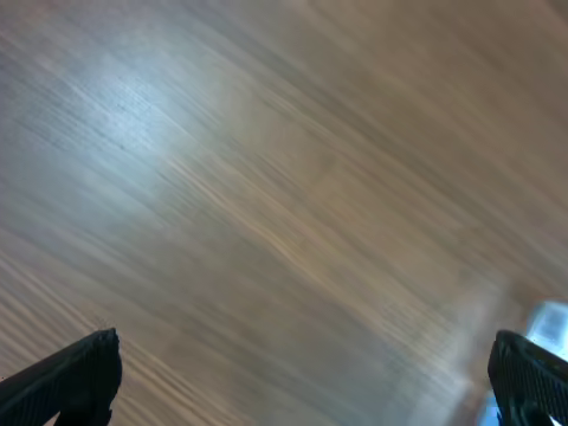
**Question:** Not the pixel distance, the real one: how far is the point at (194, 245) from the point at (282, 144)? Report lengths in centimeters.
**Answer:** 11.1 centimeters

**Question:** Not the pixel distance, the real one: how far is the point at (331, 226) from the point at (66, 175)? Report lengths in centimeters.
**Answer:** 21.4 centimeters

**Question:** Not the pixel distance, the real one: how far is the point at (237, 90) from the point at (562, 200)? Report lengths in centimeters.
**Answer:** 34.0 centimeters

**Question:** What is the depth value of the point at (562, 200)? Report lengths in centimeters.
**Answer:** 37.3 centimeters

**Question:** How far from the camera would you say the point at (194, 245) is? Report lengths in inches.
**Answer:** 12.4 inches

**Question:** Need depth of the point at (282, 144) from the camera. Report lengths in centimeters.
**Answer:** 33.1 centimeters

